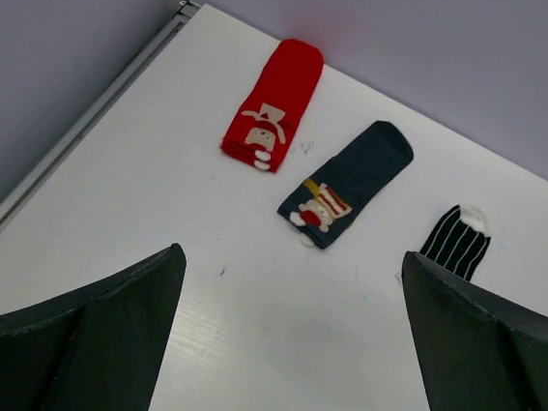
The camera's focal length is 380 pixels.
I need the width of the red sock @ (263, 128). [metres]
0.077

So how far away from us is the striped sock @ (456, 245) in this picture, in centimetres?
52.9

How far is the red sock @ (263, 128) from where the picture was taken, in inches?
20.4

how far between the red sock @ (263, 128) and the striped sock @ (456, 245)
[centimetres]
31.4

